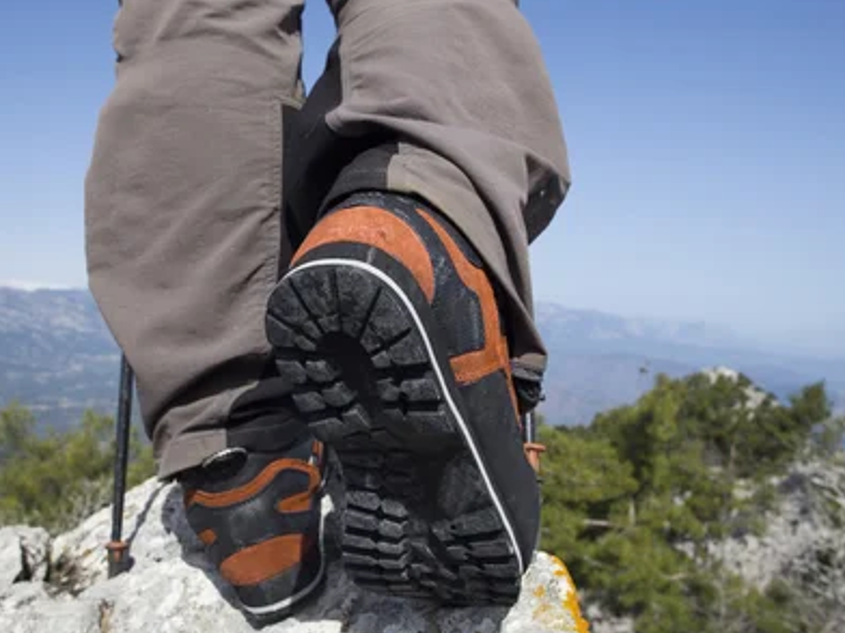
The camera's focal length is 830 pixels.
**Which is farther away in this picture, the surface at (x=406, y=132) or the trekking pole at (x=119, y=472)? Use a full sentence.**
From the camera's viewpoint, the farther of the surface at (x=406, y=132) and the trekking pole at (x=119, y=472) is the trekking pole at (x=119, y=472).

**The trekking pole at (x=119, y=472) from the surface at (x=449, y=500), distance? Use a full sentence.**
A string stretched from the trekking pole at (x=119, y=472) to the surface at (x=449, y=500) would measure 15.7 in.

**The hiking boot at (x=412, y=399) is how far from the camera? Tell me briefly.**
The depth of the hiking boot at (x=412, y=399) is 19.1 in.

**What depth does the camera see the surface at (x=449, y=500) at? Use a full sentence.**
The camera is separated from the surface at (x=449, y=500) by 20.6 in.

**At what distance from the camera does the surface at (x=292, y=218) appear? Use a full sentence.**
The distance from the camera to the surface at (x=292, y=218) comes out to 23.9 in.

**The surface at (x=393, y=293) — depth? Use a full sentence.**
In this image, the depth of the surface at (x=393, y=293) is roughly 18.3 in.

